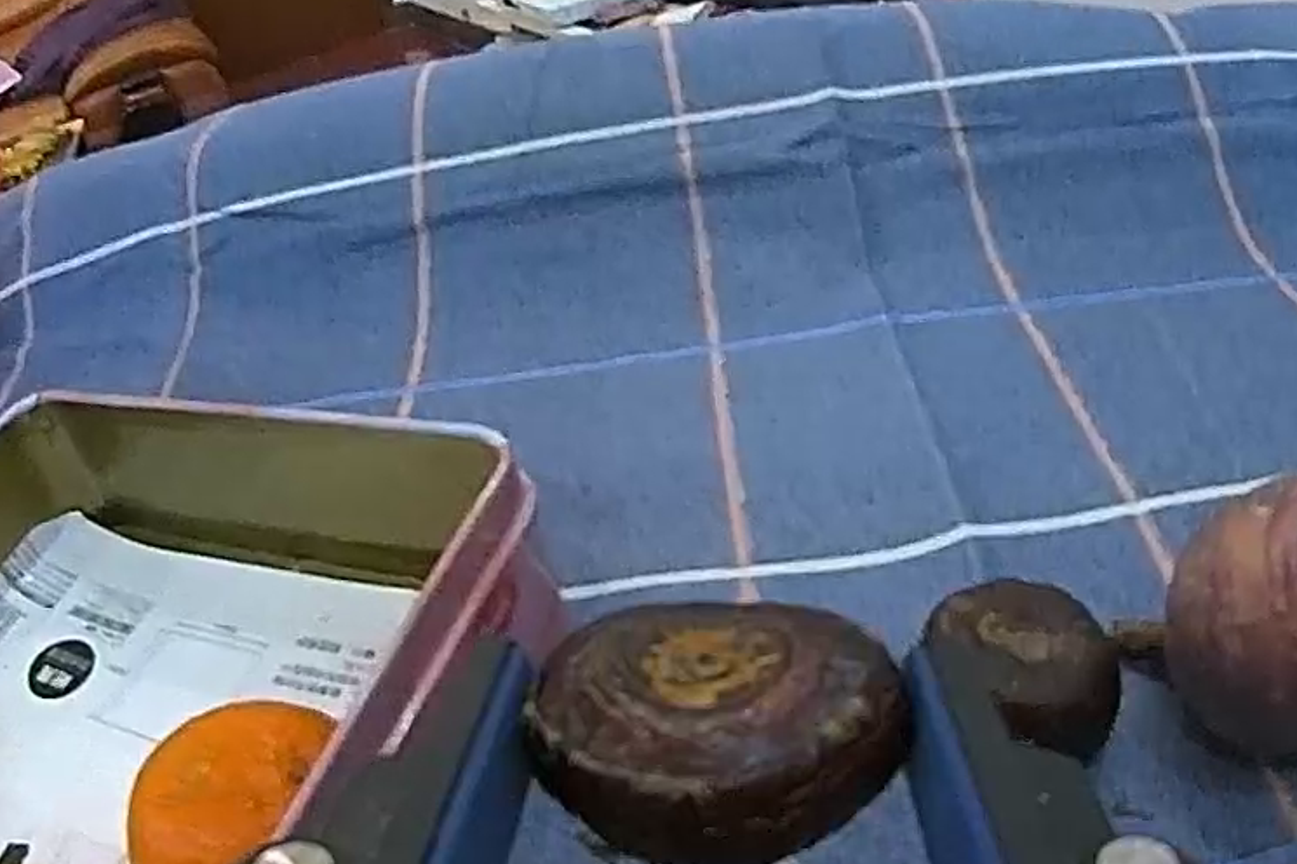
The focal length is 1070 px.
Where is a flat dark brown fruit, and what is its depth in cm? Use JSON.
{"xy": [718, 772], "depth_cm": 9.9}
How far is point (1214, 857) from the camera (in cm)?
15.2
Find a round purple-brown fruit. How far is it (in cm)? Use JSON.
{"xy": [1287, 617], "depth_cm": 14.6}
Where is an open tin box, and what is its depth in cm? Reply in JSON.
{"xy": [291, 425], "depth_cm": 20.9}
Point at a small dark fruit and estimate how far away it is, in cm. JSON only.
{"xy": [1022, 657], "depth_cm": 17.1}
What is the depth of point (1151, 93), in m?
0.332
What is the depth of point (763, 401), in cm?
27.7
